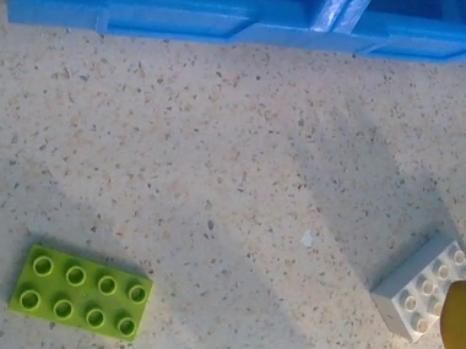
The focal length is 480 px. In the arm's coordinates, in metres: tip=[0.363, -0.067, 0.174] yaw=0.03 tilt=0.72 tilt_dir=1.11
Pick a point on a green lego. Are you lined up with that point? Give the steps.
Green lego: at (65, 289)
Spot straight below the gripper: (89, 242)
Error right in the image ≈ -0.013 m
Error up in the image ≈ -0.022 m
Image right, in the arm's axes = (cos(yaw), sin(yaw)) = (cos(0.03), sin(0.03)) = (1.000, 0.030)
Image up, in the arm's axes = (-sin(yaw), cos(yaw)) = (-0.030, 1.000)
Move = error right * image right + error up * image up = -0.013 * (1.000, 0.030) + (-0.022) * (-0.030, 1.000) = (-0.012, -0.022) m
New position = tip + move = (0.363, -0.067) + (-0.012, -0.022) = (0.351, -0.089) m
Distance to move = sqrt((-0.012)^2 + (-0.022)^2) = 0.025 m
Lined up (within 0.02 m)? 0.025 >= 0.02, so no
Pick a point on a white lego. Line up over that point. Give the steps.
White lego: at (408, 299)
Spot straight below the gripper: (89, 242)
Error right in the image ≈ 0.186 m
Error up in the image ≈ -0.039 m
Image right, in the arm's axes = (cos(yaw), sin(yaw)) = (cos(0.03), sin(0.03)) = (1.000, 0.030)
Image up, in the arm's axes = (-sin(yaw), cos(yaw)) = (-0.030, 1.000)
Move = error right * image right + error up * image up = 0.186 * (1.000, 0.030) + (-0.039) * (-0.030, 1.000) = (0.187, -0.033) m
New position = tip + move = (0.363, -0.067) + (0.187, -0.033) = (0.550, -0.100) m
Distance to move = sqrt(0.187^2 + (-0.033)^2) = 0.190 m
Already lined up (within 0.02 m)? 0.190 >= 0.02, so no
